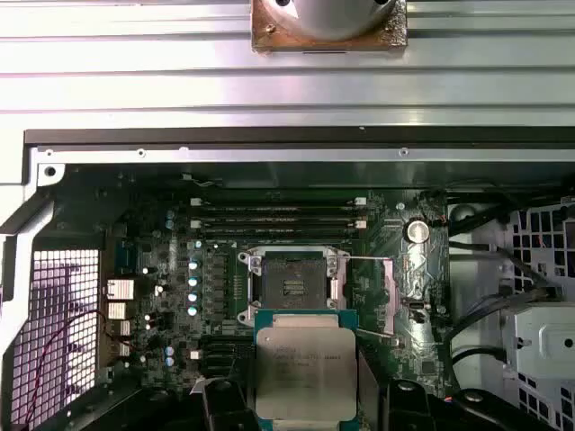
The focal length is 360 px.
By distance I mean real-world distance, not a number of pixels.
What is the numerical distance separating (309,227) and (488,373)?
21.7 centimetres

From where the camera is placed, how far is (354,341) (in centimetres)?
15.0

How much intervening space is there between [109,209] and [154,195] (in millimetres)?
69

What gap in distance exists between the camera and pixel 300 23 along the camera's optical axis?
346 mm

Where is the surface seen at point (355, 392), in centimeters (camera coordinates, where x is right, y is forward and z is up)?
(2.9, 14.8, -7.4)

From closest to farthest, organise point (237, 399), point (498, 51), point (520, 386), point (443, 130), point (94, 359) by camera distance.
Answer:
point (237, 399) → point (443, 130) → point (94, 359) → point (520, 386) → point (498, 51)

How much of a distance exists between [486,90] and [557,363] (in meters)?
0.252

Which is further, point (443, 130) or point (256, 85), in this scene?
point (256, 85)

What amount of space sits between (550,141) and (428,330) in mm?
200

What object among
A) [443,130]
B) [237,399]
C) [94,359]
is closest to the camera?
[237,399]

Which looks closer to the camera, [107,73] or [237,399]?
[237,399]

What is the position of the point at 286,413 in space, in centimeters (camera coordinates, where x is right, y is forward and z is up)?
(0.0, 14.8, -8.3)

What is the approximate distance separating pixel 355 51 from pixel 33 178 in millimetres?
307

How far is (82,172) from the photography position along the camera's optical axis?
22.0 cm

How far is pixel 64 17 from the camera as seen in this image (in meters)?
0.370

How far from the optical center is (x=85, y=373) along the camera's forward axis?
0.282m

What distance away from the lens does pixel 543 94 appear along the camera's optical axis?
351 millimetres

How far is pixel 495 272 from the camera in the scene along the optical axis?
13.42 inches

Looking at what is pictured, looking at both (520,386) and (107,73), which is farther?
(107,73)

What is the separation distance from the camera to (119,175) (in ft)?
0.873

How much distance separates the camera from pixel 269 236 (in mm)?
331

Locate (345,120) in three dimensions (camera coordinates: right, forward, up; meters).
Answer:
(0.058, 0.355, 0.094)

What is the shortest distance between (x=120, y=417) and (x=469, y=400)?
0.099 meters
